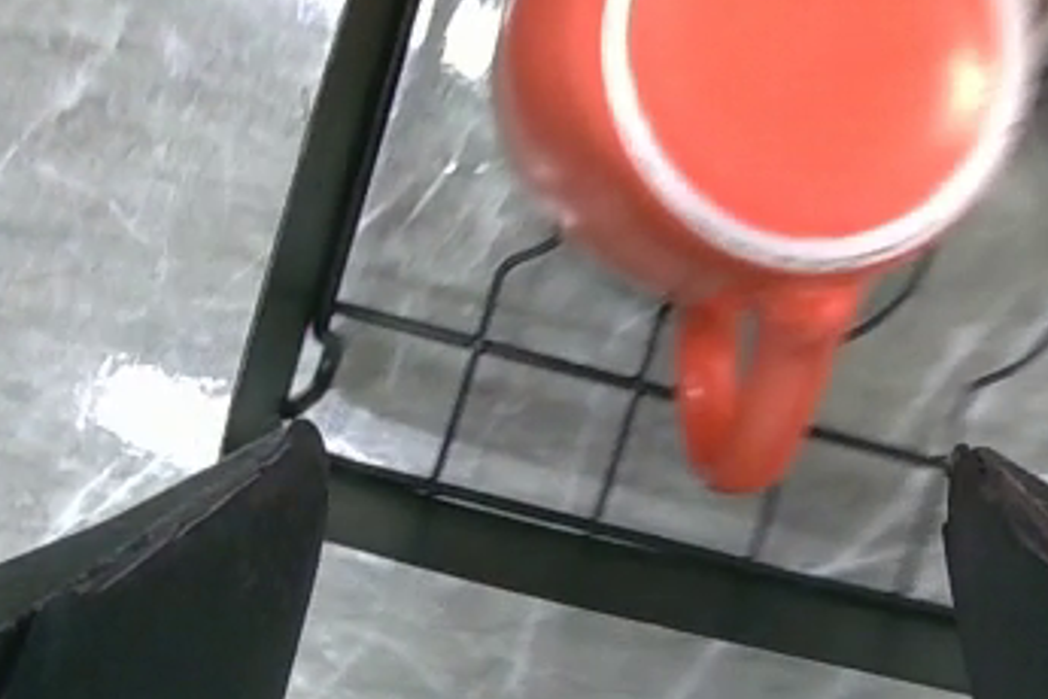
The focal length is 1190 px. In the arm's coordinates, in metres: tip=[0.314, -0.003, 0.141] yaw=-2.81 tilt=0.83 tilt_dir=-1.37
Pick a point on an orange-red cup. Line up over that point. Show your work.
Orange-red cup: pixel (779, 44)
Going straight down, the gripper lands at: (581, 363)
Error right in the picture ≈ 0.017 m
Error up in the picture ≈ 0.052 m
Picture right, in the arm's axes = (cos(yaw), sin(yaw)) = (cos(-2.81), sin(-2.81)) = (-0.946, -0.326)
Picture up, in the arm's axes = (-sin(yaw), cos(yaw)) = (0.326, -0.946)
Move = error right * picture right + error up * picture up = 0.017 * (-0.946, -0.326) + 0.052 * (0.326, -0.946) = (0.001, -0.055) m
Goal = tip + move = (0.314, -0.003) + (0.001, -0.055) = (0.315, -0.058) m
Distance to move = sqrt(0.001^2 + (-0.055)^2) = 0.055 m
Already lined up (within 0.02 m)? 0.055 >= 0.02, so no
